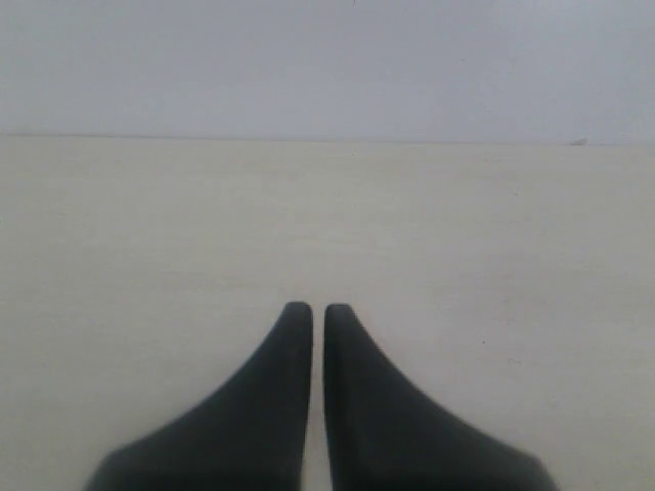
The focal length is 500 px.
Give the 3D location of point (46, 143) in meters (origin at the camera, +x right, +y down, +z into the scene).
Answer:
(-0.354, -0.100, 0.646)

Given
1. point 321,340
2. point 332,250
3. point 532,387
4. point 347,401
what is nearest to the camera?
point 347,401

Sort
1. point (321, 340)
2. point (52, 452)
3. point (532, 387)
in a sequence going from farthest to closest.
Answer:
point (532, 387) > point (52, 452) > point (321, 340)

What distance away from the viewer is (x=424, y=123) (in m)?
0.664

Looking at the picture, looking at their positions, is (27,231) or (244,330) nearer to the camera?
(244,330)

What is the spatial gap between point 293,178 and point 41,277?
27.6cm

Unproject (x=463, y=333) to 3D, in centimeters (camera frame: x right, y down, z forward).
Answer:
(10.4, 8.4, 38.2)

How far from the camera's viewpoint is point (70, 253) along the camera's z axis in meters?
0.456

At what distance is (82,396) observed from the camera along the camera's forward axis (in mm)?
328

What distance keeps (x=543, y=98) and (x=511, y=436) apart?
0.478m

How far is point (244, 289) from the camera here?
0.419 meters

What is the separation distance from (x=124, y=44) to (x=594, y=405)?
1.909ft

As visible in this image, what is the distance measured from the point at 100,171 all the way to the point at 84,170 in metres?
0.019

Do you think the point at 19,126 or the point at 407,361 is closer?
the point at 407,361

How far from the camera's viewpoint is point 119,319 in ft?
1.269

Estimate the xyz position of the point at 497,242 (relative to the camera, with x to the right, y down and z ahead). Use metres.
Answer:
(0.166, 0.019, 0.486)

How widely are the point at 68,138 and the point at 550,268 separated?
0.592m

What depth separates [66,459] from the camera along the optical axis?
29.1 cm

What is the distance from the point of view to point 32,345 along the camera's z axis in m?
0.363

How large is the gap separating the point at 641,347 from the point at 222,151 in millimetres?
488

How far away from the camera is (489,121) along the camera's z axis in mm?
667

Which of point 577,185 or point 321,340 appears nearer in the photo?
point 321,340

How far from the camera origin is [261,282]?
0.427 metres
